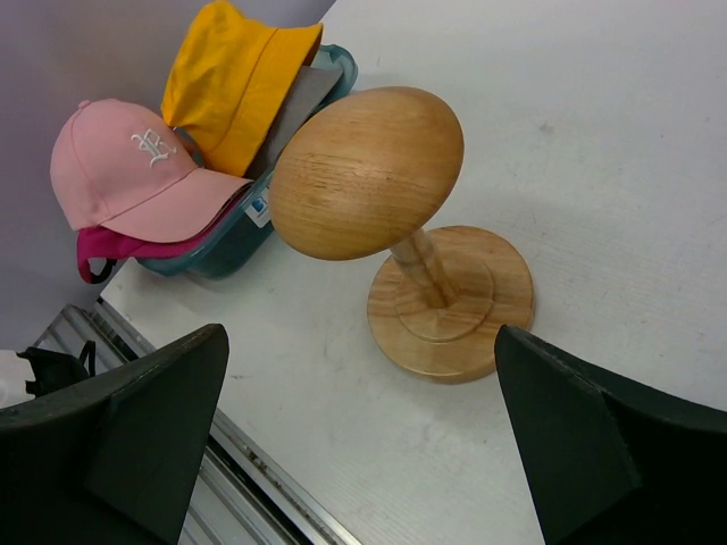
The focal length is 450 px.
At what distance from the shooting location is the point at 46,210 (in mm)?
616

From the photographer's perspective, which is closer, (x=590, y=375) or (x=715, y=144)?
(x=590, y=375)

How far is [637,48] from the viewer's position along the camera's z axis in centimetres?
48.0

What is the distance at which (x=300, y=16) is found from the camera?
80.5 centimetres

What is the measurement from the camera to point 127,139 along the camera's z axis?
51.1 cm

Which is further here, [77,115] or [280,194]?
[77,115]

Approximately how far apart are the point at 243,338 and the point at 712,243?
0.46 metres

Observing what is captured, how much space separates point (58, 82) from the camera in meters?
0.58

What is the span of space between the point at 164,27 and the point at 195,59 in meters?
0.22

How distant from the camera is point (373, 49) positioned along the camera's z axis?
68.0 centimetres

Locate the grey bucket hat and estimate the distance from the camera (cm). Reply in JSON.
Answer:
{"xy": [298, 100], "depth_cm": 49.5}

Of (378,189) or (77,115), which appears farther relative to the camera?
(77,115)

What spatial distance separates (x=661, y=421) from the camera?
0.07 meters

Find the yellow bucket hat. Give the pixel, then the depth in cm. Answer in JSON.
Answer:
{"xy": [233, 80], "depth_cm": 49.8}

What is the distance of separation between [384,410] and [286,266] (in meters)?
0.22

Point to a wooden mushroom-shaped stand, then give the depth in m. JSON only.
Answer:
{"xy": [366, 170], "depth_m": 0.227}

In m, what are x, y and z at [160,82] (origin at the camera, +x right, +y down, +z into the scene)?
(-0.302, -0.284, 0.668)

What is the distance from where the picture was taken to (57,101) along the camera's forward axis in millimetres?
583

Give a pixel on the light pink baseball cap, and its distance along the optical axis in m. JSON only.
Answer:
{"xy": [125, 170], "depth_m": 0.511}

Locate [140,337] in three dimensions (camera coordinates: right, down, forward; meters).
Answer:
(-0.292, 0.088, 0.587)

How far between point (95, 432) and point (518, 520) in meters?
0.33

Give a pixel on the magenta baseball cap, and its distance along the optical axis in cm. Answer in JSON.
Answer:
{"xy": [95, 250], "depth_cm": 50.8}
